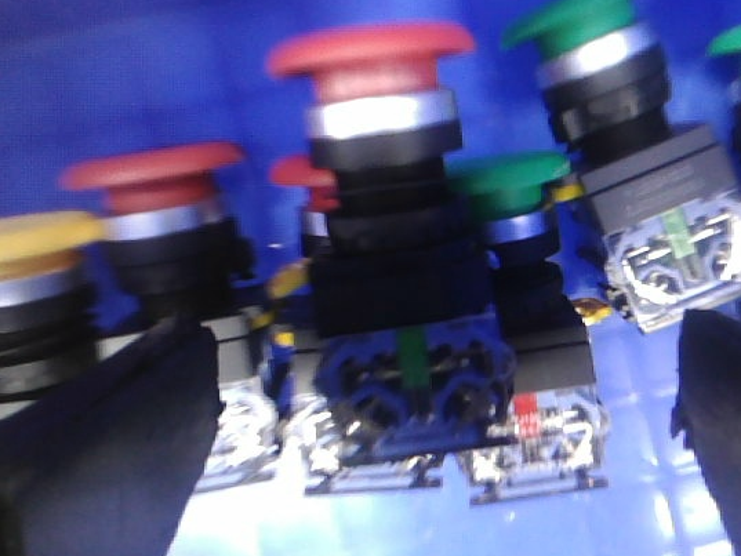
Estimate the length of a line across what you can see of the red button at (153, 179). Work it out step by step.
Physical size ≈ 1.3 cm
Opposite edges: (149, 150), (158, 209)
Apparent size = √((158 - 149)² + (209 - 150)²) = 60 px
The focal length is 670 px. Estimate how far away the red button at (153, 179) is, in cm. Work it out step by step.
Depth = focal length × physical size / apparent size = 670 × 1.3 / 60 = 14.5 cm
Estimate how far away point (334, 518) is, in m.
0.181
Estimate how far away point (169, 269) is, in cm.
14.9
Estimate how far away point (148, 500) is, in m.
0.085
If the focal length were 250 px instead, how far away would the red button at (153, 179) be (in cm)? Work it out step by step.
Depth = focal length × physical size / apparent size = 250 × 1.3 / 60 = 5.4 cm
